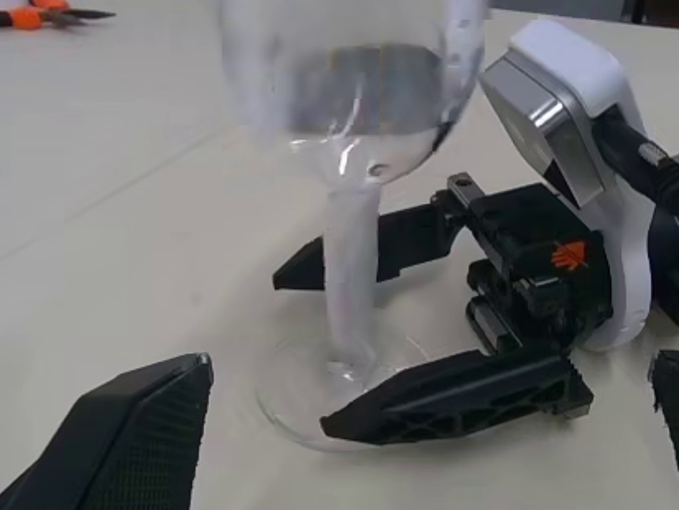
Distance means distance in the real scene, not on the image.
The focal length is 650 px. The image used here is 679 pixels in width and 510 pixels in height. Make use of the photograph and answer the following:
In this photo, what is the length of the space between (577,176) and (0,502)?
6.85 inches

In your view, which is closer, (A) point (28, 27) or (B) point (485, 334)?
(B) point (485, 334)

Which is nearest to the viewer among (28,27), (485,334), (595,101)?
(595,101)

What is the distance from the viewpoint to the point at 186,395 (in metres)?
0.092

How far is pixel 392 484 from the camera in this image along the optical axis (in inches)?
8.76

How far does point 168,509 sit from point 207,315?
8.89 inches

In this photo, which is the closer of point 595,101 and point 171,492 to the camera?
point 171,492

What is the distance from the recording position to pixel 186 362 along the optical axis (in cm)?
9.6

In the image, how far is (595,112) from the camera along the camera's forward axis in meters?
0.182

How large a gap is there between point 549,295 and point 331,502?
10.3 cm

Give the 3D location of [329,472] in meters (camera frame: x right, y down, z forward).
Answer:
(-0.003, 0.077, 0.227)

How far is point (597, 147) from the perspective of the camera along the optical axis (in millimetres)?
186

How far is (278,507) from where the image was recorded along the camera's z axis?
0.217 m

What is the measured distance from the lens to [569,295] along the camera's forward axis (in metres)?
0.222

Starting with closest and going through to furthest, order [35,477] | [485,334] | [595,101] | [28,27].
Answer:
[35,477], [595,101], [485,334], [28,27]

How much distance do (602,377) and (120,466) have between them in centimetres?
23.7

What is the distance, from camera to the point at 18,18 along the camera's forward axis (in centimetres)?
72.6

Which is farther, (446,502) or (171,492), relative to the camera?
(446,502)

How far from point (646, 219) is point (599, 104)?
4.9 cm

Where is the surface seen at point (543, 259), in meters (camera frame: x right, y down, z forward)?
(0.072, 0.001, 0.225)

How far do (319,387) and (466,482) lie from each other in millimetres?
70

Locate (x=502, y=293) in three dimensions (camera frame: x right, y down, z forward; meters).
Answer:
(0.063, 0.015, 0.248)

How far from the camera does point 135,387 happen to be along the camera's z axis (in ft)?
0.270
